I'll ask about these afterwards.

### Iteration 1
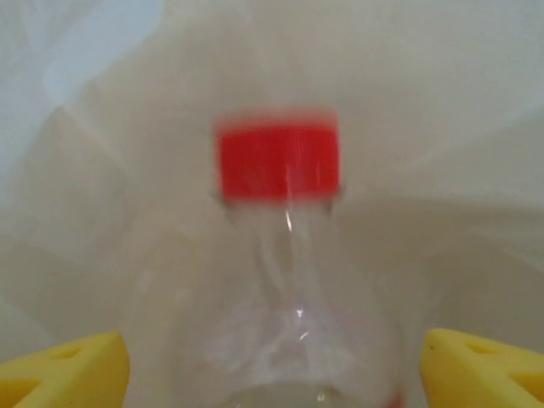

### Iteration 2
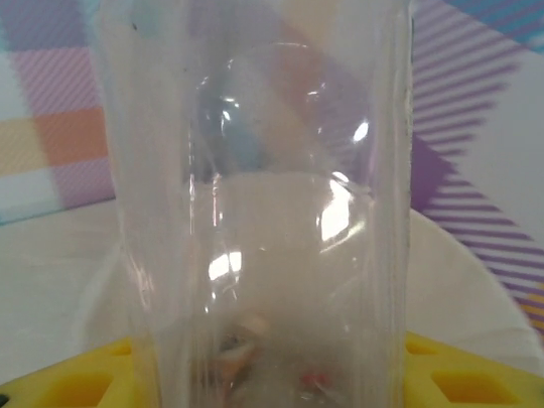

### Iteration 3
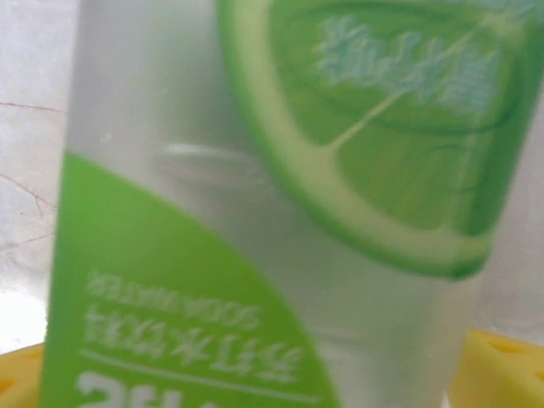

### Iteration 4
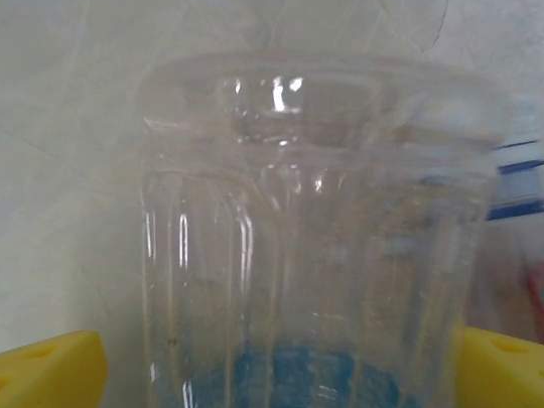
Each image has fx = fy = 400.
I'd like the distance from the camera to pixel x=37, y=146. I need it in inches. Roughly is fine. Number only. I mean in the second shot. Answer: 21
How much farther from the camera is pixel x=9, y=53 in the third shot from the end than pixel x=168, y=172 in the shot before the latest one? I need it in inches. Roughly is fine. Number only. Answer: 16
